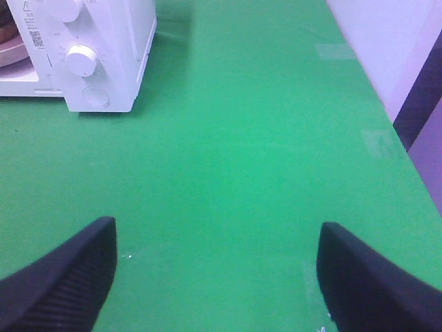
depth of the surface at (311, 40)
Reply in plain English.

Roughly 68.0 cm.

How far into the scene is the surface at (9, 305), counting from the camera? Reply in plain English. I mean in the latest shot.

About 6.3 cm.

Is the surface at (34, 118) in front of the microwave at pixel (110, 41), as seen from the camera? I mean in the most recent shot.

no

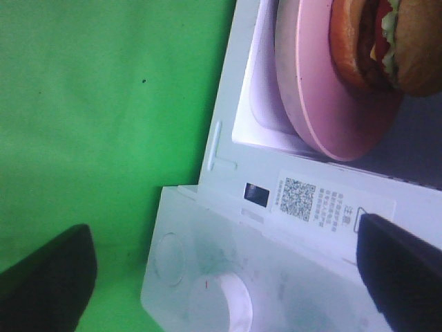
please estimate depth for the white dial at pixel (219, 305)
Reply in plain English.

Roughly 18.1 cm.

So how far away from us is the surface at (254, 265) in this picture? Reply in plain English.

18.4 cm from the camera.

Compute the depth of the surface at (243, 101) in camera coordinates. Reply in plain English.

Roughly 26.0 cm.

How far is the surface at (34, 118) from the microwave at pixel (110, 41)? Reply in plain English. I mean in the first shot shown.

It comes to 18.9 cm.

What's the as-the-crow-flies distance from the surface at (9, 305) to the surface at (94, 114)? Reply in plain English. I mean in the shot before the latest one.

Approximately 49.8 cm.

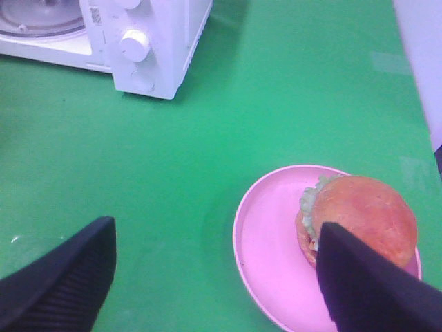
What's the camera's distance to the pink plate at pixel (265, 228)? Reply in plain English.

40.9 cm from the camera.

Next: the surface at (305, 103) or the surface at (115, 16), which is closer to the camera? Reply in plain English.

It looks like the surface at (115, 16) is nearer.

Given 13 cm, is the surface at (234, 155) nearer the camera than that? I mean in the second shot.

no

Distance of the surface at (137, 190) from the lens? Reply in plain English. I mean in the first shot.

Somewhere near 43.3 cm.

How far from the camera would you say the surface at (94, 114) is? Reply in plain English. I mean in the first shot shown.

Roughly 52.8 cm.

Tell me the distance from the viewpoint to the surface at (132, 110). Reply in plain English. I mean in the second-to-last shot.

Maybe 23.4 cm.

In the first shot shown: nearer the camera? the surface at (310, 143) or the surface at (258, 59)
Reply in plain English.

Closer: the surface at (310, 143)

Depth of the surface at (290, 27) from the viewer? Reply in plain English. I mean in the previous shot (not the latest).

I'd estimate 22.7 cm.

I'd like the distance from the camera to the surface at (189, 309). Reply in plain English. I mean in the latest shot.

The surface at (189, 309) sits about 35.3 cm away.

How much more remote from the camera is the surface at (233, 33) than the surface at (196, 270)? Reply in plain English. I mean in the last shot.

About 26.7 cm further away.

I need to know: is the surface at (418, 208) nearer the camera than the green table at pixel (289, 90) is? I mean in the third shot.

yes

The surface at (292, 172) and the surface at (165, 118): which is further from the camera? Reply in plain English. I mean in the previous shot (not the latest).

The surface at (165, 118) lies farther out.

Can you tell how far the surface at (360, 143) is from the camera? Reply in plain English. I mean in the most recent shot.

50.0 cm.

